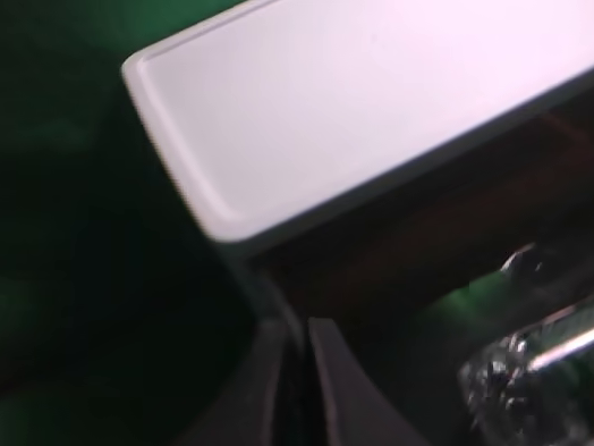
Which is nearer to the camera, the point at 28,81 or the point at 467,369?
the point at 28,81

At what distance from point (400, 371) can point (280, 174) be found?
264mm

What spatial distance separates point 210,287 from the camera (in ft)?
2.100

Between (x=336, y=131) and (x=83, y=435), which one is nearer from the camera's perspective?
(x=336, y=131)

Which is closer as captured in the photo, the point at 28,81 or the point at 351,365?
the point at 351,365

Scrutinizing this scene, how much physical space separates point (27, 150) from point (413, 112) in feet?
1.033

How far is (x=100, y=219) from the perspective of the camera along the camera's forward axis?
1.724 feet

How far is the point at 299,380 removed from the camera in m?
0.108

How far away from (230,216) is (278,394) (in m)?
0.213

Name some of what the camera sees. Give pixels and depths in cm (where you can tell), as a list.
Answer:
- drawer [457,223]: 37.4 cm
- water bottle [537,397]

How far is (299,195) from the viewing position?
0.295 m

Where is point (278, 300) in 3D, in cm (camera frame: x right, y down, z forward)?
(-1.2, 4.8, 34.9)

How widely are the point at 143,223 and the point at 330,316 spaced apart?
0.817 ft

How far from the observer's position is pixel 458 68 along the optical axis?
328 millimetres

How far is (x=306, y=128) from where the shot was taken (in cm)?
32.7

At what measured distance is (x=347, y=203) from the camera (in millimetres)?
297

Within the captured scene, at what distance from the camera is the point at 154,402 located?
22.34 inches

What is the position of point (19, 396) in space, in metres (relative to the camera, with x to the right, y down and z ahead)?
(-0.301, 0.188, 0.608)
